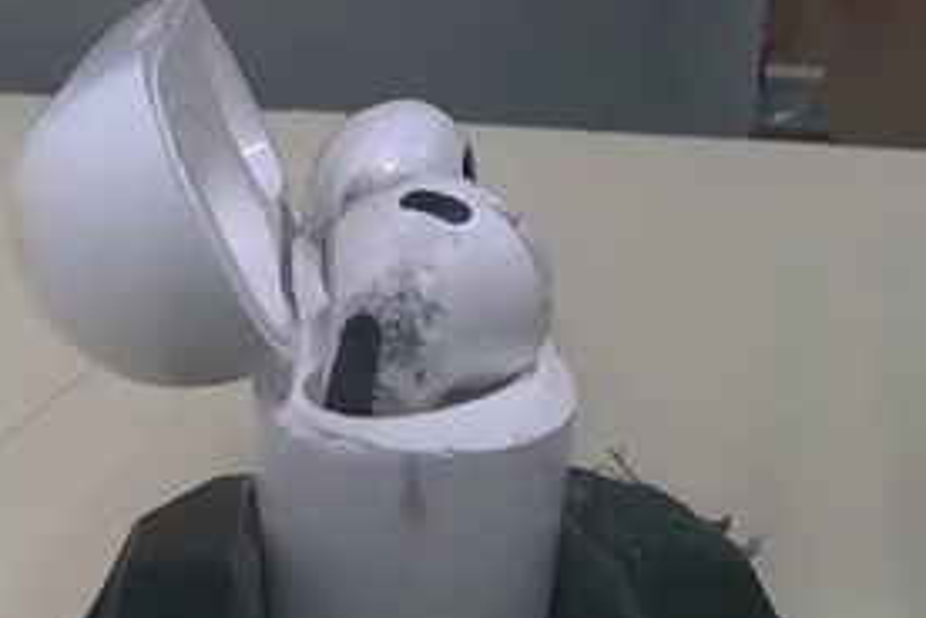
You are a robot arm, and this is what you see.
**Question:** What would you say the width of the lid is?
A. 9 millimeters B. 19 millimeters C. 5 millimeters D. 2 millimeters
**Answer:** B.

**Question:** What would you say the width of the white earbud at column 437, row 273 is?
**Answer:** 13 millimeters

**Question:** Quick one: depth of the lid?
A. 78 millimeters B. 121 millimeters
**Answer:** A.

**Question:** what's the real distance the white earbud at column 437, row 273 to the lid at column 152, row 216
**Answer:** 17 millimeters

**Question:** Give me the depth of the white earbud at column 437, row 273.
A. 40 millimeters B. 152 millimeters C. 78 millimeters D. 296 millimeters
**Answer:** C.

